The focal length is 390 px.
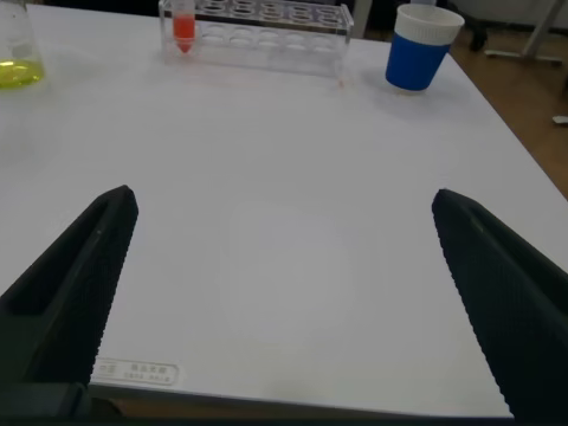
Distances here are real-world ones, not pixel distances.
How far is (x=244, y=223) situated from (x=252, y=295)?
0.069 m

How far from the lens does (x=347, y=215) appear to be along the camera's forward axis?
1.091 ft

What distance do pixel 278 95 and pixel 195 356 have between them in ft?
1.118

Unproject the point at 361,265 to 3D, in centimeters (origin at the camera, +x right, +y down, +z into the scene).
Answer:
(5.8, 4.0, 29.5)

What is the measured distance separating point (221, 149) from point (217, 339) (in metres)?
0.201

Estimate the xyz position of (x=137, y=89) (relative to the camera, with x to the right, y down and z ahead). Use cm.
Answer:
(-17.3, -14.6, 44.3)

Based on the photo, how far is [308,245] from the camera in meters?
0.302

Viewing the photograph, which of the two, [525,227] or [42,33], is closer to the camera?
[525,227]

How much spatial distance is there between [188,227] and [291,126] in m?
0.187

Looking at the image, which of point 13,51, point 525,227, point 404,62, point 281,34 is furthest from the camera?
point 281,34

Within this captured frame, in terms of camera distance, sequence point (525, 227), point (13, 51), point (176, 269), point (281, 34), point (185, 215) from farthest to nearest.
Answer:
point (281, 34) > point (13, 51) > point (525, 227) > point (185, 215) > point (176, 269)

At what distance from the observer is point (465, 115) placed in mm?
493

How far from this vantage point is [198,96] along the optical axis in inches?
17.57

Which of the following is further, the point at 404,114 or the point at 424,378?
the point at 404,114

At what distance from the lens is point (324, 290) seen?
0.898 ft

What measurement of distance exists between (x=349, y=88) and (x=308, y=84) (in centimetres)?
5.5

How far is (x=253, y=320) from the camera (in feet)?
0.816

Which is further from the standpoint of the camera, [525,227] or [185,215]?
[525,227]

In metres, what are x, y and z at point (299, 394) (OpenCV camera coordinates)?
(0.009, 0.104, 0.219)

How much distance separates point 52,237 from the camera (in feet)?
0.892

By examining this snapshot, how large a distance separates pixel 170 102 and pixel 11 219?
0.709ft

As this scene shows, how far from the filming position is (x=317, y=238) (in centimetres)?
30.9

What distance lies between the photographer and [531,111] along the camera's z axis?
7.330 ft
